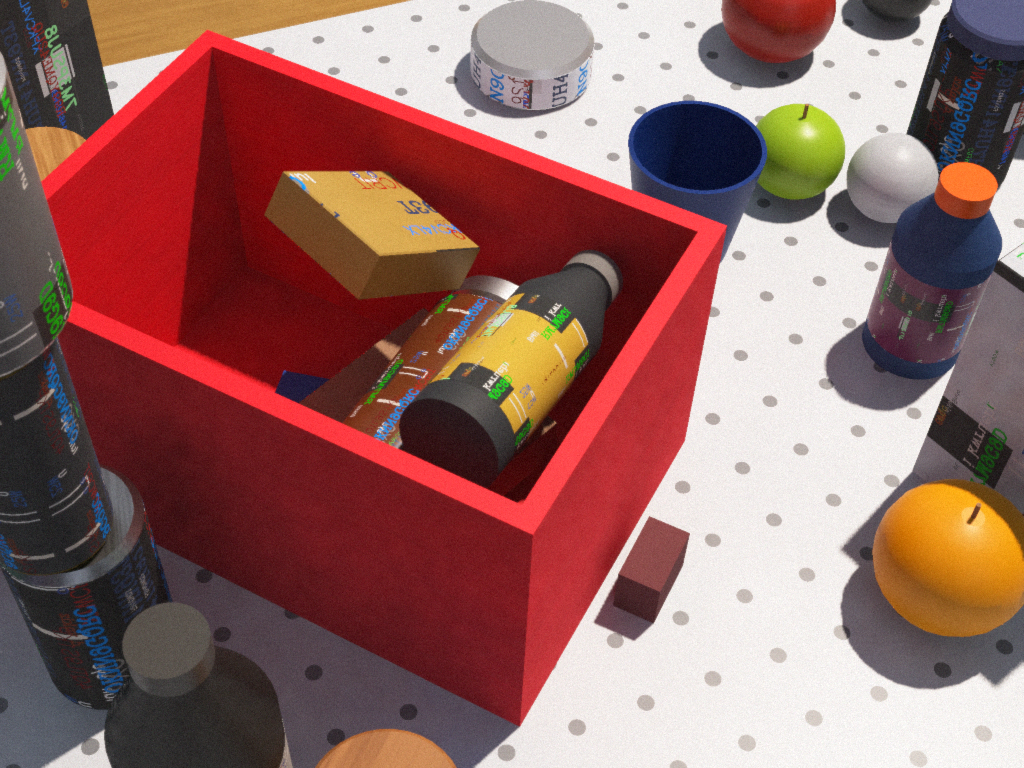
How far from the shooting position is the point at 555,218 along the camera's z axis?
28.90 inches

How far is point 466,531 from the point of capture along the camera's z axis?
606mm

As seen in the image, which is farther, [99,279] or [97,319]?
[99,279]

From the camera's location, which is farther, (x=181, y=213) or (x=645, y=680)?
(x=181, y=213)

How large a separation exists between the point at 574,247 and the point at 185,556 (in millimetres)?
259

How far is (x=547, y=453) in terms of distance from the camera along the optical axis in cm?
78.0

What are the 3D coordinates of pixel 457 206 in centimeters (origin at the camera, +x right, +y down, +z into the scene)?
(-2.8, -9.3, 76.4)

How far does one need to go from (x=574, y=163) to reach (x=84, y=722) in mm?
476

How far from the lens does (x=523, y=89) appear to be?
0.984m

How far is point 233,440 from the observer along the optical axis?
2.131 ft

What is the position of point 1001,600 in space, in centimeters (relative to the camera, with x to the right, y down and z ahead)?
(23.6, 10.4, 70.5)

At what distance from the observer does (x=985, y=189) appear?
773 mm

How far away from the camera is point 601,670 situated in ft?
2.409

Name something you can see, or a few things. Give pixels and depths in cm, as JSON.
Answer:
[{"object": "bottle", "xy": [512, 371], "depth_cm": 63.6}, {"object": "can", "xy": [531, 55], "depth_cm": 98.6}]

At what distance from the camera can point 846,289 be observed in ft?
2.968

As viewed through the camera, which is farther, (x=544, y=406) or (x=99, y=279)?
(x=99, y=279)

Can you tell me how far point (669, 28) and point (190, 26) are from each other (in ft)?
4.299

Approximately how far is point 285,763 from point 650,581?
228mm
